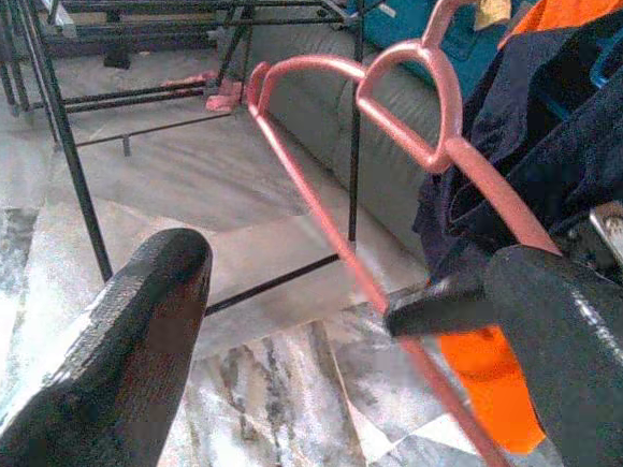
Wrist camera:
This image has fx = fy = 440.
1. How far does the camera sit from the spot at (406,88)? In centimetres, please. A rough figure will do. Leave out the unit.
89
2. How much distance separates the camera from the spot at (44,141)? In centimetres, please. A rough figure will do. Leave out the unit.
113
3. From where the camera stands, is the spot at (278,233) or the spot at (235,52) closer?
spot at (278,233)
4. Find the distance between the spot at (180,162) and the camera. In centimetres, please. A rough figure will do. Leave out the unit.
117
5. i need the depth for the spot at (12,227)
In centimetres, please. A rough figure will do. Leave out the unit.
95
